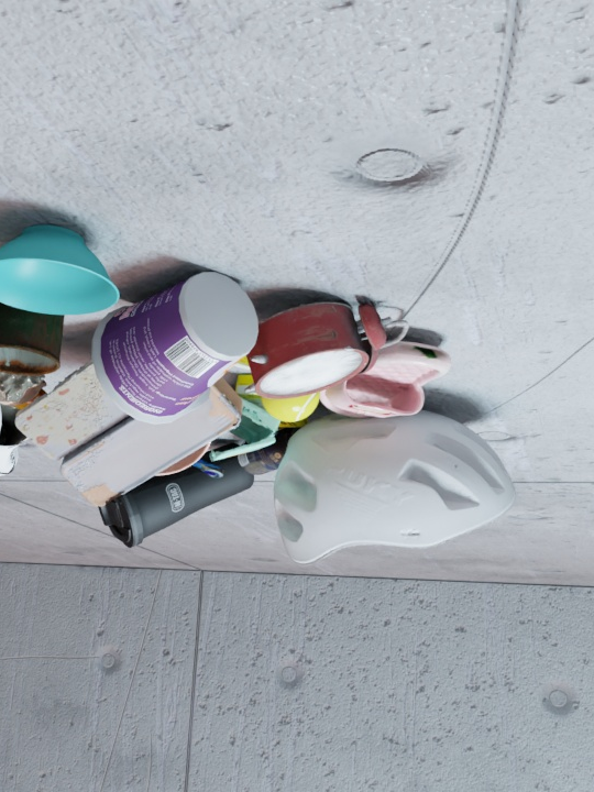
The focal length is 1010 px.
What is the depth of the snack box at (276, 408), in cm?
122.6
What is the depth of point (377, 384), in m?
1.049
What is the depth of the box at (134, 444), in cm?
107.7
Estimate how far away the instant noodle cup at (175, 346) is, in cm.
92.7
